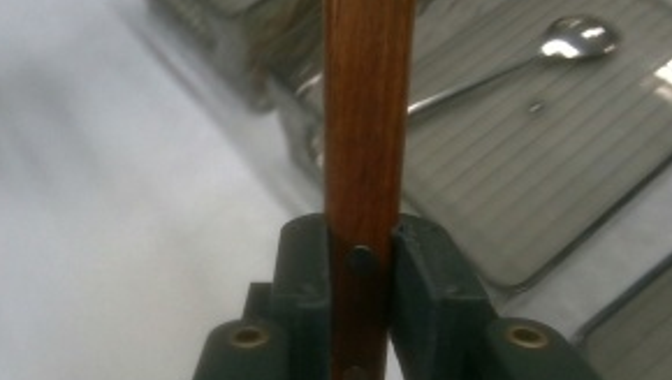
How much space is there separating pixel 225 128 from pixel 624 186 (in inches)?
8.92

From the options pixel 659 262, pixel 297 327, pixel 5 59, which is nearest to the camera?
pixel 297 327

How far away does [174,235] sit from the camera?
276 mm

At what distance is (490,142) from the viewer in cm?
29.1

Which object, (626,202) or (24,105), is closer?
(626,202)

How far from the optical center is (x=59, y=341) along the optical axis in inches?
9.81

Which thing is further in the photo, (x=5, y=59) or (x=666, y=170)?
(x=5, y=59)

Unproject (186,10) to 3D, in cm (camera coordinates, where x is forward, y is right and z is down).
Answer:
(30.1, -8.9, -10.6)

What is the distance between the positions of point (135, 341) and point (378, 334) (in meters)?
0.197

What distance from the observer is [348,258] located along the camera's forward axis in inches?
3.46

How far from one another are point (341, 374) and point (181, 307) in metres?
0.183

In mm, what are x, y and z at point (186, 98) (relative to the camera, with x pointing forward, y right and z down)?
(327, -97, -59)

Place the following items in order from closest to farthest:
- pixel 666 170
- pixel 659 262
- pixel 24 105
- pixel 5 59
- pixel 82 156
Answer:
1. pixel 659 262
2. pixel 666 170
3. pixel 82 156
4. pixel 24 105
5. pixel 5 59

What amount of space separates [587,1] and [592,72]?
63 millimetres

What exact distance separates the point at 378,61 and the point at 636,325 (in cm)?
21.9

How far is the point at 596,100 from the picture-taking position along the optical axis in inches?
11.82

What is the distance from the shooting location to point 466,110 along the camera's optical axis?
30.3 centimetres

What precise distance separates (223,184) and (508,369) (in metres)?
0.248

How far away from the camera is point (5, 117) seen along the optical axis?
0.330 m

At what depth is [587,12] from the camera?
33.6 centimetres

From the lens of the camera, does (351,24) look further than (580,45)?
No

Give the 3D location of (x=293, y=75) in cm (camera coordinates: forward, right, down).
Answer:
(25.5, -2.2, -5.7)

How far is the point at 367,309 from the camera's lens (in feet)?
0.294
